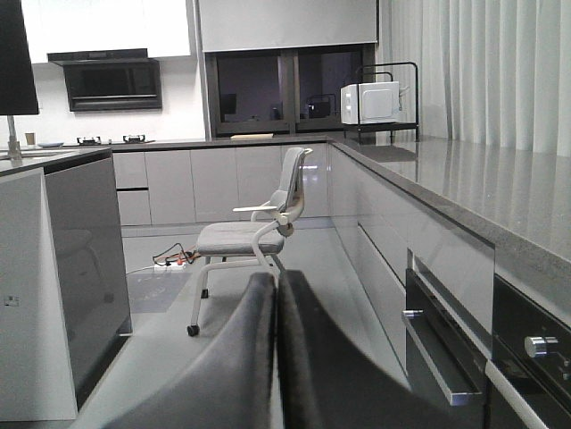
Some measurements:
How far back from the lens is pixel (58,282), in feet?
The camera is 4.9 ft from pixel (58,282).

Distance of pixel (538,316) from the lens, in feet?
Maybe 2.0 ft.

Pick the farther one: pixel (79,160) or pixel (483,121).
Pixel (483,121) is further away.

Along the viewing direction, how far away is pixel (77,332), in feet?
5.3 ft.

Find the distance between pixel (371,127) and the camera. Measure in feet.
Maybe 8.5 ft.

At what distance from the camera does pixel (56,291) appear, in feet?
It's 4.9 ft away.

What is the distance between pixel (483,121) and pixel (79,160), measured point to point, in feet?
Straight line: 6.0 ft.

